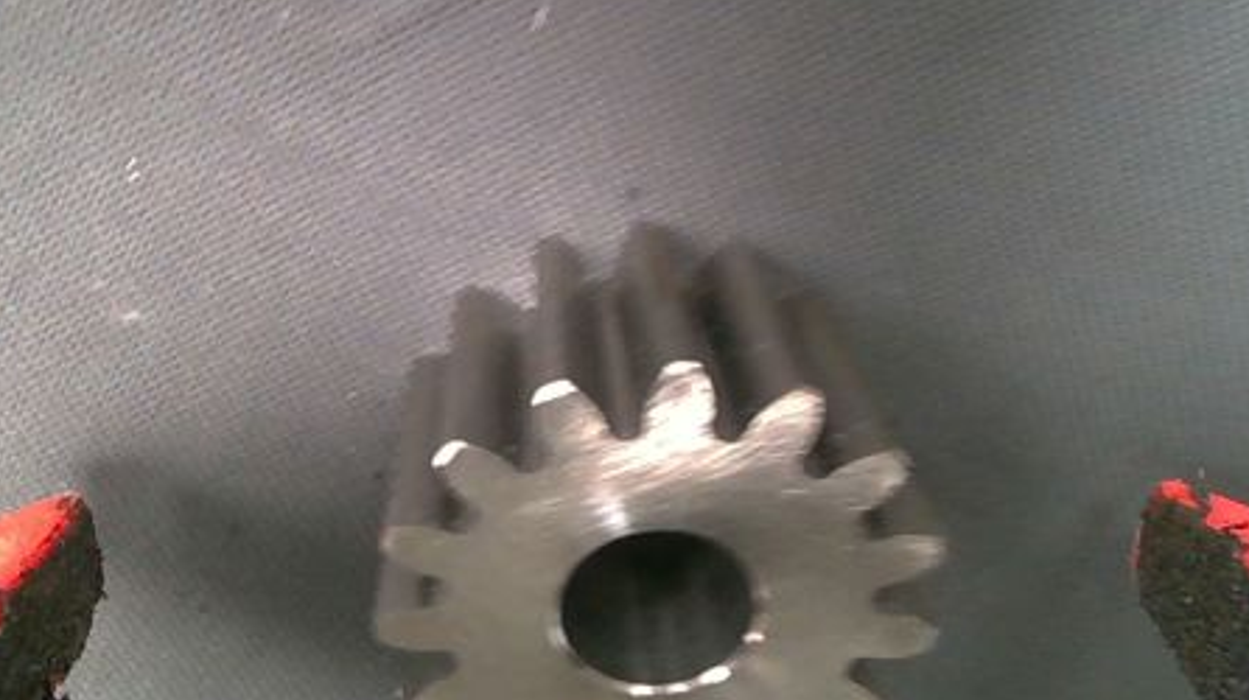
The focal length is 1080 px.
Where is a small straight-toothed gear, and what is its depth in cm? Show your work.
Position in the image: (597, 597)
Endpoints: (393, 488), (939, 542)
Apparent span = sqrt((939 - 393)^2 + (542 - 488)^2) = 549 px
True span ≈ 4.2 cm
Depth = focal length * true span / apparent span = 1080 * 4.2 / 549 = 8.3 cm
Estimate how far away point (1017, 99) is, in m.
0.093
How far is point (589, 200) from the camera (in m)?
0.096
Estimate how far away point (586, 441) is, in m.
0.077
